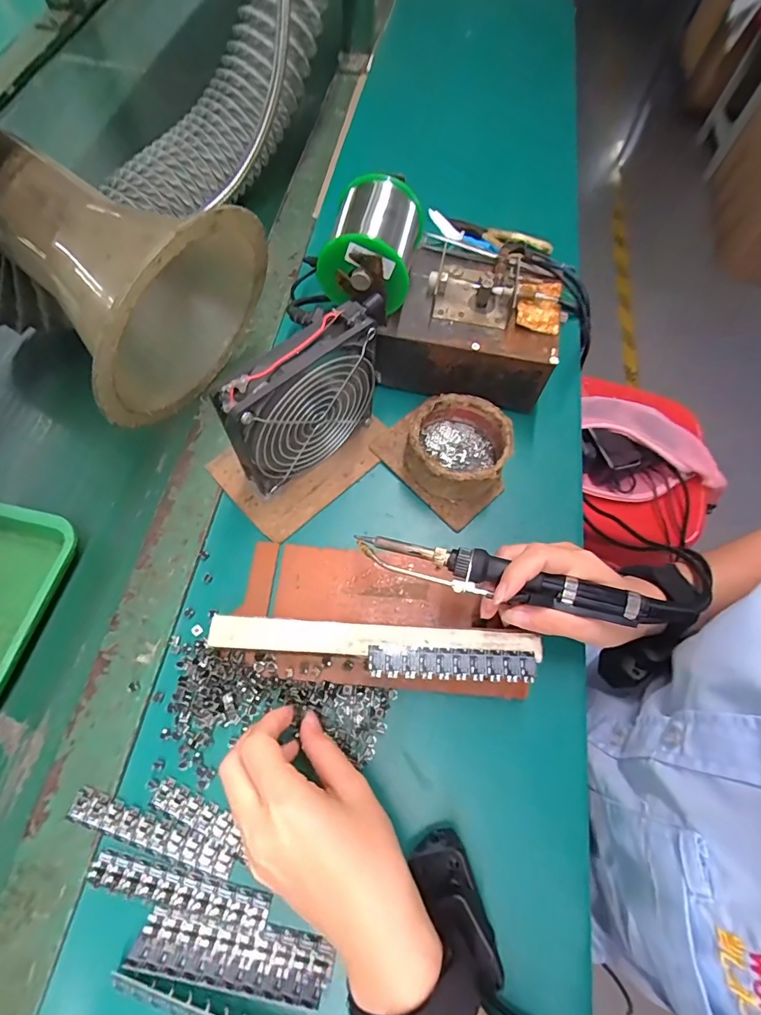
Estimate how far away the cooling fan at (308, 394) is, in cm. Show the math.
Endpoints: (222, 425), (383, 308)
Real size ≈ 15.0 cm
Apparent size = √((383 - 222)² + (425 - 308)²) = 199 px
Focal length ≈ 460 px
Depth = focal length × real size / apparent size = 460 × 15.0 / 199 = 34.7 cm
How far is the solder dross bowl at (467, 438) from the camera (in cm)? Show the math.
Endpoints: (408, 438), (513, 438)
Real size ≈ 9.0 cm
Apparent size = 513 - 408 = 105 px
Depth = focal length × real size / apparent size = 460 × 9.0 / 105 = 39.4 cm
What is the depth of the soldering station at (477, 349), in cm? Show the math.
Endpoints: (391, 317), (556, 366)
Real size ≈ 15.5 cm
Apparent size = √((556 - 391)² + (366 - 317)²) = 172 px
Depth = focal length × real size / apparent size = 460 × 15.5 / 172 = 41.5 cm
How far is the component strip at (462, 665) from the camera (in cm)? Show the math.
Endpoints: (367, 661), (537, 668)
Real size ≈ 11.1 cm
Apparent size = √((537 - 367)² + (668 - 661)²) = 170 px
Depth = focal length × real size / apparent size = 460 × 11.1 / 170 = 30.0 cm
